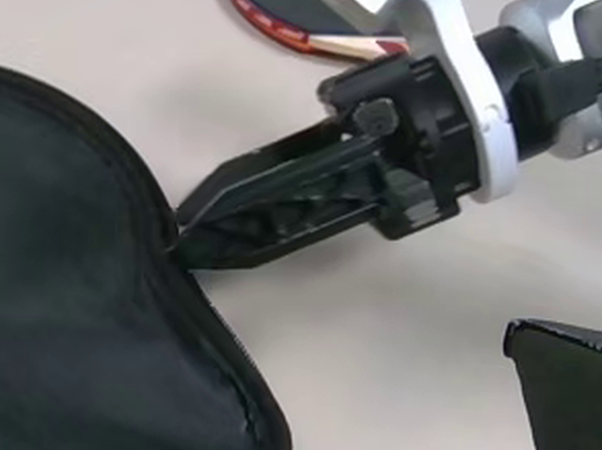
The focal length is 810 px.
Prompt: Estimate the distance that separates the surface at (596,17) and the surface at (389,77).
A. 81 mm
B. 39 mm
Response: A

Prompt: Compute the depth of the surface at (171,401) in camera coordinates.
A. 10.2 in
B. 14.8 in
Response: A

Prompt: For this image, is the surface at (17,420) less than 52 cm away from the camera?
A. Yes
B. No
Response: A

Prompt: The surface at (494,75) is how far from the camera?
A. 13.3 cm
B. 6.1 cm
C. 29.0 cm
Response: C

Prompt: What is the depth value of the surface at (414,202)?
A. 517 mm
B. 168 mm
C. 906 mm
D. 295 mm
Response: D

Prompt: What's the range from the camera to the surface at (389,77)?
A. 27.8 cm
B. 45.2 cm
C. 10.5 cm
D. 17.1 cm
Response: A

